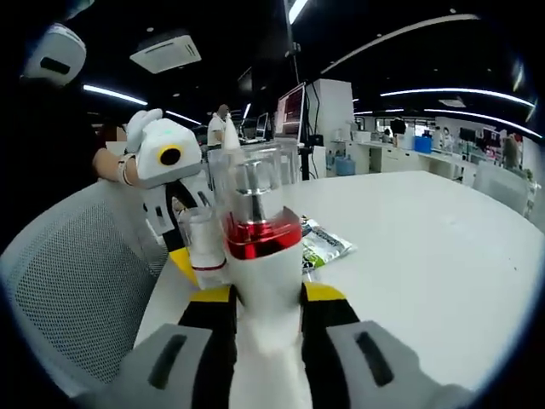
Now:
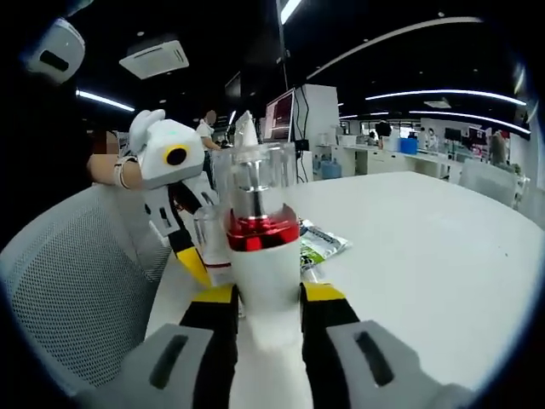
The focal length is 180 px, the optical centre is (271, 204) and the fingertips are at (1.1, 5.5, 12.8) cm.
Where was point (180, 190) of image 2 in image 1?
[178, 189]
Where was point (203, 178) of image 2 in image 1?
[201, 177]
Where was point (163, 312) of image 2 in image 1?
[162, 308]
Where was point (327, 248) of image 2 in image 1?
[329, 251]
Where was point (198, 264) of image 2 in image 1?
[189, 266]
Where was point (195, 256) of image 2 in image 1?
[187, 257]
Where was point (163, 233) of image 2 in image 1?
[157, 231]
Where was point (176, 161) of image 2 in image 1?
[170, 161]
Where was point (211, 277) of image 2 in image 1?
[200, 280]
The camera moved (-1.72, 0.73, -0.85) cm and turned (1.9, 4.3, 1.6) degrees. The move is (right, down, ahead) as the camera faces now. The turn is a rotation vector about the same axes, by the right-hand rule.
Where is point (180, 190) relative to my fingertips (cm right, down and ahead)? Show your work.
Match in image 1: (178, 189)
Lens distortion: small
Without the rotation = (178, 189) rotated by (-1.9, -4.3, -1.6) degrees = (160, 197)
Shift in x = 160 - 180 = -20 px
Pixels from centre = 160 - 271 = -111 px
Depth = (focal length * move right - pixels from centre * move ahead) / shift = (180 * (-1.72) - (-111) * (-0.85)) / (-20) = (-309.6 - 94.35) / (-20) = -403.95 / (-20) = 20.2 cm
Right of the camera: about -11.3 cm
Down from the camera: about -1.7 cm
Offset = (right, down, depth) - fingertips = (-11.3, -1.7, 20.2) - (1.1, 5.5, 12.8) = (-12.4, -7.2, 7.4) cm
If I closed now, would that point be between the fingertips? no
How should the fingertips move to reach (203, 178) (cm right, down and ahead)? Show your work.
Match in image 1: (201, 177)
Lens distortion: small
Without the rotation = (201, 177) rotated by (-1.9, -4.3, -1.6) degrees = (185, 184)
Shift in x = 185 - 203 = -18 px
Pixels from centre = 185 - 271 = -86 px
Depth = (focal length * move right - pixels from centre * move ahead) / shift = (180 * (-1.72) - (-86) * (-0.85)) / (-18) = (-309.6 - 73.1) / (-18) = -382.7 / (-18) = 21.3 cm
Right of the camera: about -8.5 cm
Down from the camera: about -3.2 cm
Offset = (right, down, depth) - fingertips = (-8.5, -3.2, 21.3) - (1.1, 5.5, 12.8) = (-9.6, -8.7, 8.5) cm
If I closed now, would that point be between the fingertips? no
